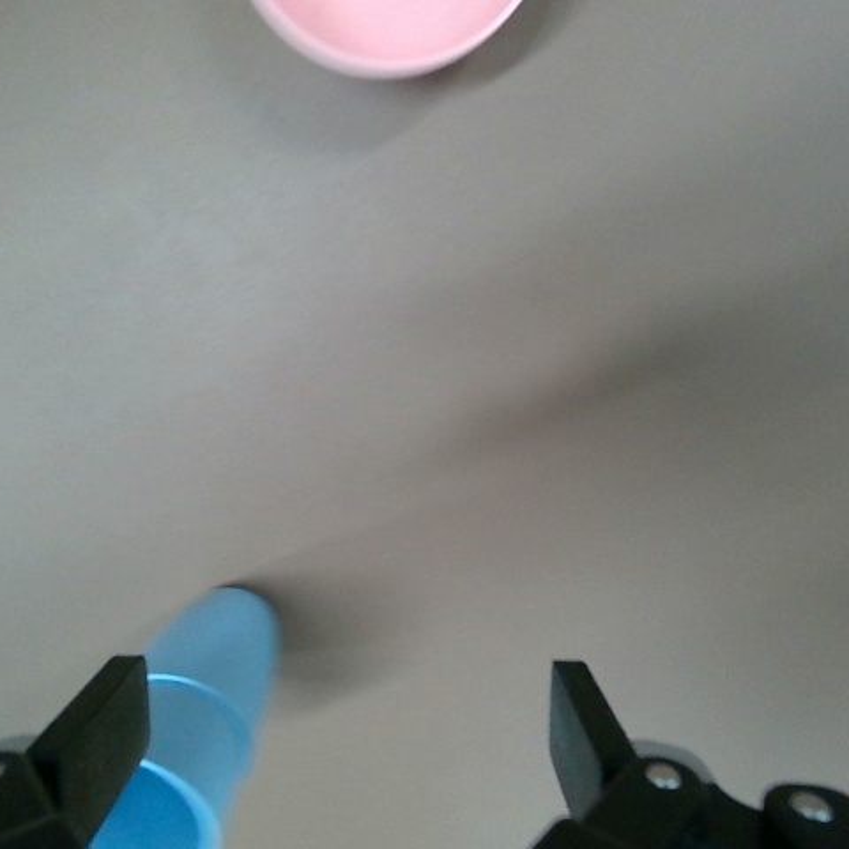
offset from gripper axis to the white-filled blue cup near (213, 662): 8.3 cm left, 8.2 cm down
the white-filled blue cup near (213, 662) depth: 34.9 cm
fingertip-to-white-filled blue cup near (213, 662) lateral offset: 8.3 cm left
